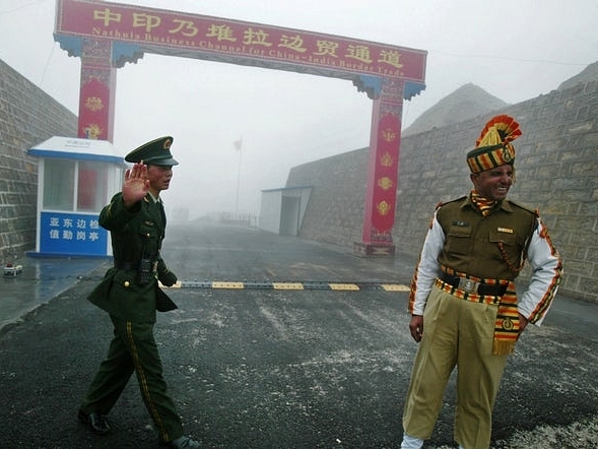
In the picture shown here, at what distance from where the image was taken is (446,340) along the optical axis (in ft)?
7.06

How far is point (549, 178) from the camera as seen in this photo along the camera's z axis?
9060 millimetres

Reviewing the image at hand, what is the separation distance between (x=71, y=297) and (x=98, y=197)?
4641mm

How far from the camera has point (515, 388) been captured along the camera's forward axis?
347 cm

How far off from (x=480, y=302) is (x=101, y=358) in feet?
10.8

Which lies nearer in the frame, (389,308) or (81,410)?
(81,410)

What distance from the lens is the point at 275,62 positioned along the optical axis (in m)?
11.6

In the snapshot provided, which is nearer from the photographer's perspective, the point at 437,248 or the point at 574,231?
the point at 437,248

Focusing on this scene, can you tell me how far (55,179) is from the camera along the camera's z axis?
920 cm

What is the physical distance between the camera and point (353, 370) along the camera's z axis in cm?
367

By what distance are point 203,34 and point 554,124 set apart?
31.8 feet

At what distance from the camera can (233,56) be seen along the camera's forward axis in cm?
1141

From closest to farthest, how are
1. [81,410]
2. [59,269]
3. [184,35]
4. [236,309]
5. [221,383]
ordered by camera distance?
[81,410]
[221,383]
[236,309]
[59,269]
[184,35]

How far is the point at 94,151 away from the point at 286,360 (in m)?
7.81

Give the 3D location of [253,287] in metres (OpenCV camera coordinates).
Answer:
(-0.83, 1.15, 6.88)

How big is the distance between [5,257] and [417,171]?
13047mm

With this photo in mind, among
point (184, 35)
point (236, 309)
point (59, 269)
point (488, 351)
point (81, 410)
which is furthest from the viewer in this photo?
point (184, 35)

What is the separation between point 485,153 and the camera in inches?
84.2

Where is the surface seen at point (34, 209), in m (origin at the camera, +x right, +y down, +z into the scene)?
(-6.99, -0.39, 9.87)

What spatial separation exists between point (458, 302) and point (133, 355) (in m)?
1.90

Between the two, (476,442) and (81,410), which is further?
(81,410)

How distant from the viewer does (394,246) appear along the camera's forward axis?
505 inches

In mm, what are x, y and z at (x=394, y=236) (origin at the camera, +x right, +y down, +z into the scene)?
(3717, 459, 14960)
